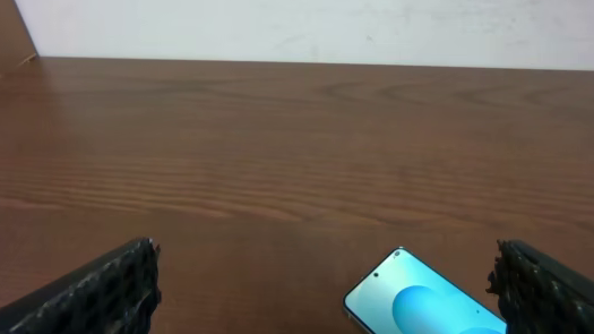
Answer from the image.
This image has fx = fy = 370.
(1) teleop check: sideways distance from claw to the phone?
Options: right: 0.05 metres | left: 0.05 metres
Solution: right: 0.05 metres
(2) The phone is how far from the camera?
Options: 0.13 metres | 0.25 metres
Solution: 0.25 metres
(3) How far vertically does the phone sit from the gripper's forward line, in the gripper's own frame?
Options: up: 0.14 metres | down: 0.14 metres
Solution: down: 0.14 metres
